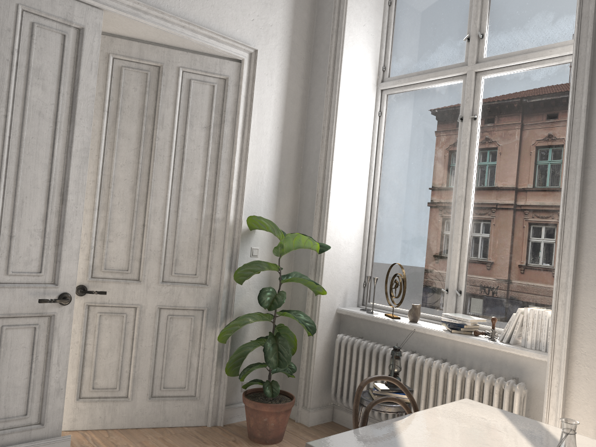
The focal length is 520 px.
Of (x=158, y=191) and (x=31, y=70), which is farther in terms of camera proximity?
(x=158, y=191)

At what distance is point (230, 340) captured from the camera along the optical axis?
397cm

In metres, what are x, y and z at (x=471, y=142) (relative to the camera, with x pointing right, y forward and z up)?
(1.29, 3.83, 0.63)

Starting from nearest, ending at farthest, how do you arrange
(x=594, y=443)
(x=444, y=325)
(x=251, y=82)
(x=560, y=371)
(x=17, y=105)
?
(x=594, y=443) → (x=560, y=371) → (x=17, y=105) → (x=444, y=325) → (x=251, y=82)

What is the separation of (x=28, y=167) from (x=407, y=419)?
2507 millimetres

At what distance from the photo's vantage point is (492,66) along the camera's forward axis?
3726 mm

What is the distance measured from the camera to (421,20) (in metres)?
4.27

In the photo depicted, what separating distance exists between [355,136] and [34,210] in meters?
2.51

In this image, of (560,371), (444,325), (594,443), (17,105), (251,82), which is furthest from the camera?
(251,82)

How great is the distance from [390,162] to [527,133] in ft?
3.80

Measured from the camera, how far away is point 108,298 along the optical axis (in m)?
3.69

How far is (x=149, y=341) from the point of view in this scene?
378 cm

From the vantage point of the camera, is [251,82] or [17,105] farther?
[251,82]

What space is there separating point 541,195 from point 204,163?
2.40m

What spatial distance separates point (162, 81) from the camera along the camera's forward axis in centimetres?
379

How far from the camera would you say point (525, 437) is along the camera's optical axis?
6.80 ft

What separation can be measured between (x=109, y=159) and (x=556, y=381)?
3.18m

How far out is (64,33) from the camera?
3.13 metres

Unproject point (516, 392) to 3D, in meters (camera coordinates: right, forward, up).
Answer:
(1.29, 3.04, -0.97)

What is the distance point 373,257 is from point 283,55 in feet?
6.08

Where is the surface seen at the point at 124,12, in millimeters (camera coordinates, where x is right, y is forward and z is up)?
(-1115, 3323, 1387)

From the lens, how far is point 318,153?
431 centimetres

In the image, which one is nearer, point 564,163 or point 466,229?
point 564,163
